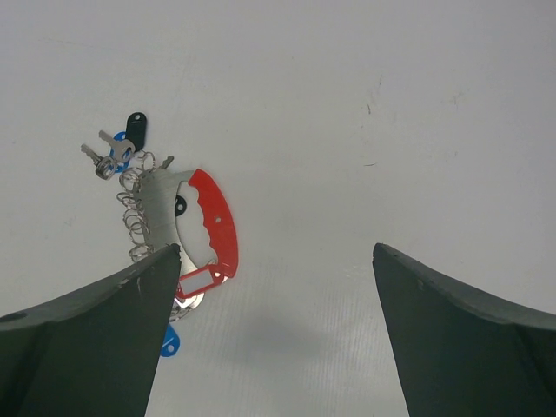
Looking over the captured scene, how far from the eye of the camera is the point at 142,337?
0.357 feet

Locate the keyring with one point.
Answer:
(152, 217)

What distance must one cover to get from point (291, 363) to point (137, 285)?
0.237m

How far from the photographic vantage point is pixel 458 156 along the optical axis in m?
0.366

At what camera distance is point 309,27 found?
41.7cm

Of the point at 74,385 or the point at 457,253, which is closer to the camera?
the point at 74,385

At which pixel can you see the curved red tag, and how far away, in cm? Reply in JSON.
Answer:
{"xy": [215, 221], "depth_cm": 34.4}

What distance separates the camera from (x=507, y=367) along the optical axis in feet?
0.208

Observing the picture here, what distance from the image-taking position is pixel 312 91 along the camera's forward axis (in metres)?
0.390

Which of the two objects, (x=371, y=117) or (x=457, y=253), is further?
(x=371, y=117)

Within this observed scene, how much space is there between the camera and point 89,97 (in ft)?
1.268

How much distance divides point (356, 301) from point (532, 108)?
30.3 centimetres

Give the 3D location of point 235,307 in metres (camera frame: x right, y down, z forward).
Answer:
(-0.041, 0.089, 0.320)

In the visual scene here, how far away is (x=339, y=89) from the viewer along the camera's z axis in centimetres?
39.1

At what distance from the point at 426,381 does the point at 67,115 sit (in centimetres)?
42.9

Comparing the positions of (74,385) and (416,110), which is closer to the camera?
(74,385)

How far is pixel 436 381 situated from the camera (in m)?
0.092

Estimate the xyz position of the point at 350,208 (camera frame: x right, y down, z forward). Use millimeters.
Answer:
(73, -5, 349)

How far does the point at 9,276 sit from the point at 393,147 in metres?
0.413
